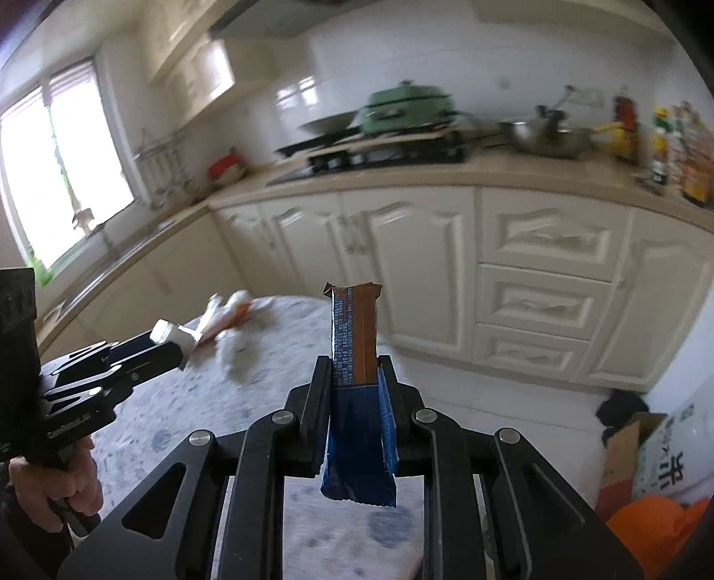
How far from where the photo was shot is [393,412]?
0.251 ft

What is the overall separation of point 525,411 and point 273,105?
1892 millimetres

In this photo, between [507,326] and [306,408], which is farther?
[507,326]

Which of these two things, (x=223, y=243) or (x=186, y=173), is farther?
(x=186, y=173)

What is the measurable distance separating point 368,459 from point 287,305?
0.377 meters

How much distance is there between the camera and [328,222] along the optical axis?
872 millimetres

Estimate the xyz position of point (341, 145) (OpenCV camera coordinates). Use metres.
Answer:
(-0.031, -0.472, 0.792)

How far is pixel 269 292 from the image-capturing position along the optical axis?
1.379m

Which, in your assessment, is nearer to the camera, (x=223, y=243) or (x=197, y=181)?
(x=223, y=243)

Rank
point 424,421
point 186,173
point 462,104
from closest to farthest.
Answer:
point 424,421 → point 462,104 → point 186,173

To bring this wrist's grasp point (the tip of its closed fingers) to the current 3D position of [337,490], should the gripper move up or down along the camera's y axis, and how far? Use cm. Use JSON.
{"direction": "down", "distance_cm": 3.2}

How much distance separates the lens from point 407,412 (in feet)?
0.254

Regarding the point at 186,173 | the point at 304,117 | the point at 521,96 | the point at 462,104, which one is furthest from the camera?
the point at 186,173

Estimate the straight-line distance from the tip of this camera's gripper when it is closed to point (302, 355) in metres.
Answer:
0.227

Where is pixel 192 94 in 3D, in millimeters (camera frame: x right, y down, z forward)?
(-917, -1148, 1078)

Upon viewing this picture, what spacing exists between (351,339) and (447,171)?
23.42 inches

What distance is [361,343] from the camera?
0.111m

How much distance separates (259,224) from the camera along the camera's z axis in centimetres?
106.6

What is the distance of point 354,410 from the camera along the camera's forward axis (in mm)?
95

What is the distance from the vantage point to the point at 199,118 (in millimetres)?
1288

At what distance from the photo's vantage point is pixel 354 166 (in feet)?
2.682

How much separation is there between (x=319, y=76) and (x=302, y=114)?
0.242 meters

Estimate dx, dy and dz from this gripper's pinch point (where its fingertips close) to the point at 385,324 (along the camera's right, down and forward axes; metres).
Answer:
(0.134, 0.083, 0.923)

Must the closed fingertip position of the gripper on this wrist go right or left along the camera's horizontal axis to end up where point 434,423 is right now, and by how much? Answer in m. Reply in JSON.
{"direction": "right", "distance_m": 0.023}

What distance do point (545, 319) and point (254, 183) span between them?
128.5cm

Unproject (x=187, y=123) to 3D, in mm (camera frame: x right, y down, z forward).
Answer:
(-1024, -1062, 1254)

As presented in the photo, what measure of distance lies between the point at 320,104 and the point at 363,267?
895 millimetres
